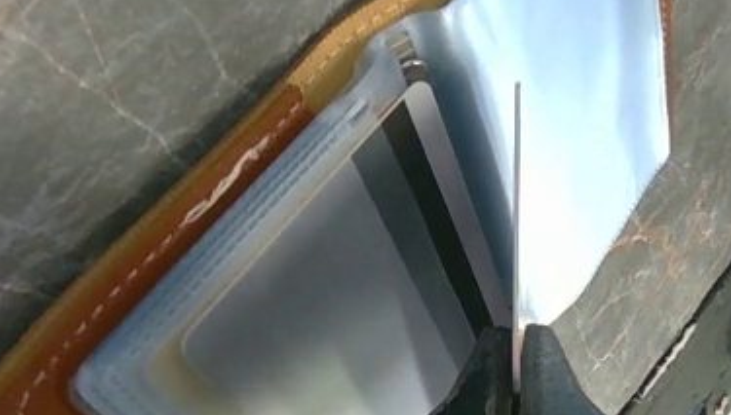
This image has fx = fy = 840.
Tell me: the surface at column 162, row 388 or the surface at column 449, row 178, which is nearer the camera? the surface at column 162, row 388
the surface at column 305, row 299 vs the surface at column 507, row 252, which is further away the surface at column 507, row 252
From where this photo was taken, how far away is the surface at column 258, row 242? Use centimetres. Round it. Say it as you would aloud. twelve centimetres
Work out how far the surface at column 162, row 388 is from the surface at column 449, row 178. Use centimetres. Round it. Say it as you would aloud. six centimetres
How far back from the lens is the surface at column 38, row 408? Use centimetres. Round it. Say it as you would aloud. eleven centimetres
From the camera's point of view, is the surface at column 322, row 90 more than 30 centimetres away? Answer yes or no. no
